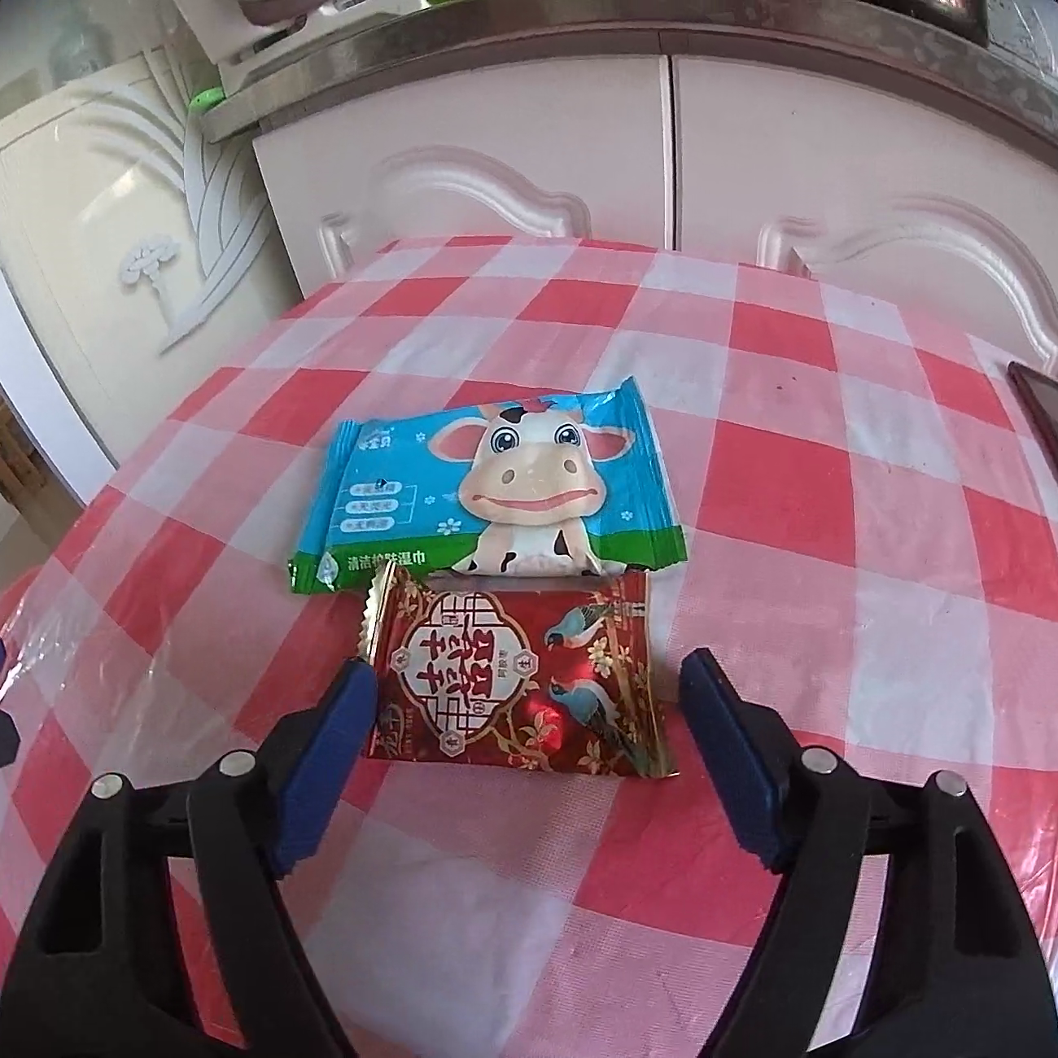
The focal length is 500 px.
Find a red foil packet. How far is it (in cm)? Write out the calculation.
Pixel: (524, 677)
Opposite edges: (515, 768), (522, 589)
Apparent size = sqrt((522 - 515)**2 + (768 - 589)**2) = 179 px
True size ~ 4.4 cm
Distance = focal length * true size / apparent size = 500 * 4.4 / 179 = 12.3 cm
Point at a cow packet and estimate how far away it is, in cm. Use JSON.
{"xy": [537, 487], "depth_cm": 14.9}
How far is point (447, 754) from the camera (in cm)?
10.7
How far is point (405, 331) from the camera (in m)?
0.26
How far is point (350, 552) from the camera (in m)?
0.14
